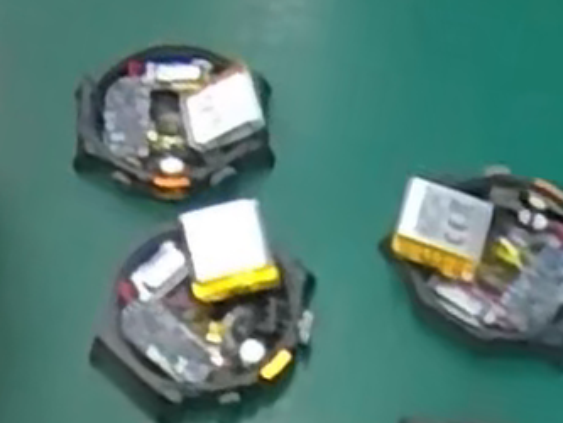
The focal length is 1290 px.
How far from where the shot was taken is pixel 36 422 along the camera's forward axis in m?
0.318

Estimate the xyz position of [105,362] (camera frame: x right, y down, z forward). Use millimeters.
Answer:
(-43, 37, 317)

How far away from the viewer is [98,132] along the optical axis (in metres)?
0.353

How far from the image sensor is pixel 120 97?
1.183 ft

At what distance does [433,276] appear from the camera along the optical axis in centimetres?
32.9

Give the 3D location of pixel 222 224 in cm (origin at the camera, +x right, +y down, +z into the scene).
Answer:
(-1.5, 0.3, 33.2)

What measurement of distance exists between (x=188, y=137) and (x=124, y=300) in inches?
2.27

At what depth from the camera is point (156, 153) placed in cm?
34.9

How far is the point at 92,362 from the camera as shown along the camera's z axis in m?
0.318

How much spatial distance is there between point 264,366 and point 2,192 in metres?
0.092

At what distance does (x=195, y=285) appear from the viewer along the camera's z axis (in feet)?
1.067

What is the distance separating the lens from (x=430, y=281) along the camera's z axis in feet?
1.081

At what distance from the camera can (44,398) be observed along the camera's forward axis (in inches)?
12.59

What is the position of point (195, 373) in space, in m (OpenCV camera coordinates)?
(-0.021, 0.039, 0.314)
